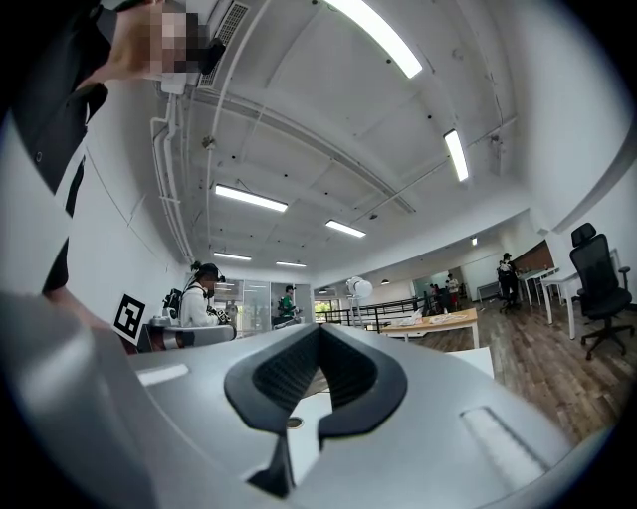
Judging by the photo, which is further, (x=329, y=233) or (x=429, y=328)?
(x=329, y=233)

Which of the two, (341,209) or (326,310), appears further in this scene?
(326,310)

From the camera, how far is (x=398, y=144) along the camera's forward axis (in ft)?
6.869

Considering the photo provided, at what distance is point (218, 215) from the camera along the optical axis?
12.095 ft

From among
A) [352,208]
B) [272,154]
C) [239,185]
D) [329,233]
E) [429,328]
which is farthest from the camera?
[329,233]

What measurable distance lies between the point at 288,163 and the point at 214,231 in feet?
12.085

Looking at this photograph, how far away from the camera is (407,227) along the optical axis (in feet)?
13.098

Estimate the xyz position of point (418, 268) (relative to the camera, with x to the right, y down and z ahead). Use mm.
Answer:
(3881, 748, 5562)

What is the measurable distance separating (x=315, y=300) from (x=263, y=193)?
4231 millimetres

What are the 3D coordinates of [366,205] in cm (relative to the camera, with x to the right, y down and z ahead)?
(114.0, -122.6, 384.7)

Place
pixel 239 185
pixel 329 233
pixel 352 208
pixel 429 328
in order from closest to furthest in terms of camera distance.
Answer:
1. pixel 429 328
2. pixel 239 185
3. pixel 352 208
4. pixel 329 233

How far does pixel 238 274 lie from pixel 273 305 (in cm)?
181.0

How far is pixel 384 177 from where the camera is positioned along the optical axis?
2.785 m

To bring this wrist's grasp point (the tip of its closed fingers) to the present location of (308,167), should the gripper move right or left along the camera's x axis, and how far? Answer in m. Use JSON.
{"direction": "left", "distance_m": 0.305}

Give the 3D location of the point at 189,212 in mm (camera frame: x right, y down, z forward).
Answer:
(-3609, -1036, 3150)

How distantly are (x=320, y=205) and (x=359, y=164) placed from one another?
1550 millimetres

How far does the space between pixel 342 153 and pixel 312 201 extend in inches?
61.76

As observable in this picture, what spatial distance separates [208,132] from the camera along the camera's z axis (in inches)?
64.48

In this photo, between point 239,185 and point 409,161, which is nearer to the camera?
point 409,161

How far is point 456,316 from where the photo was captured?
1.397m

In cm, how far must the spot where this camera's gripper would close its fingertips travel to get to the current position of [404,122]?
285.6

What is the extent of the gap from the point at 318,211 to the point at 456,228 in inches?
141.28

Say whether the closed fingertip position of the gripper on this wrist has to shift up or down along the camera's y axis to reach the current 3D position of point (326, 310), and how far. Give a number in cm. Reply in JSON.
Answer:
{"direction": "down", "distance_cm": 219.1}

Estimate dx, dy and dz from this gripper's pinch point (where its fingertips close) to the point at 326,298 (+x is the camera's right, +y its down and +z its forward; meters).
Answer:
(0.111, 1.804, 5.520)

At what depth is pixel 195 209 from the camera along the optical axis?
3.283m

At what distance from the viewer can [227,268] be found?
5.147 m

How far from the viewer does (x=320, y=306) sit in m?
5.472
